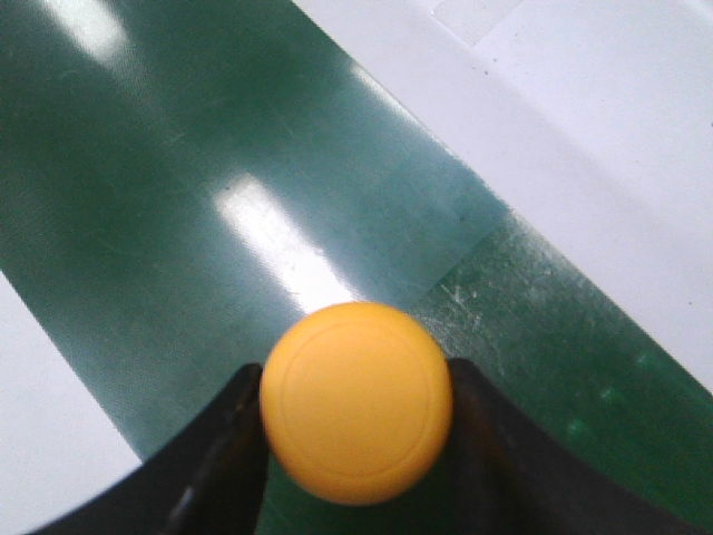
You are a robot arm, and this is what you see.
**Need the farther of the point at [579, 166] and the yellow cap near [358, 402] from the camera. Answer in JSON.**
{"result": "point at [579, 166]"}

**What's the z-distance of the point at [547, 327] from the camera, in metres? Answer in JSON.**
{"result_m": 0.179}

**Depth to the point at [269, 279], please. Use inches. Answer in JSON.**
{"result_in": 7.6}

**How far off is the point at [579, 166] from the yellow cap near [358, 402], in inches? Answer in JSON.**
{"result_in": 8.3}

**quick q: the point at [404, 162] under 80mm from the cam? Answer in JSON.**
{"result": false}

